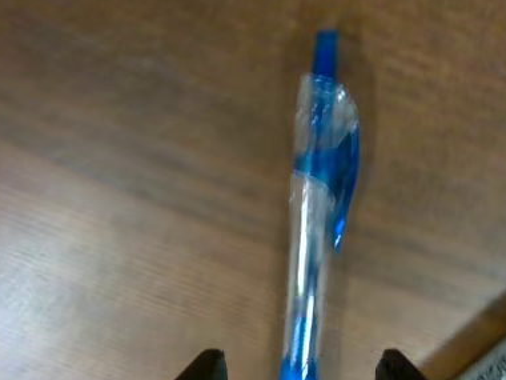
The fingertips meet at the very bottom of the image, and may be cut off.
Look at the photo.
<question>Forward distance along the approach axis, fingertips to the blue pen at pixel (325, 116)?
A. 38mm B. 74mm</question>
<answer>A. 38mm</answer>
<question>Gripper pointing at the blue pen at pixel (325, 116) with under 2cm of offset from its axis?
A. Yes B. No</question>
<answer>B. No</answer>
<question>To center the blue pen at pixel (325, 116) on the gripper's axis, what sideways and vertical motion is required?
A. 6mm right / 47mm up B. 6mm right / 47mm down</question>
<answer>A. 6mm right / 47mm up</answer>
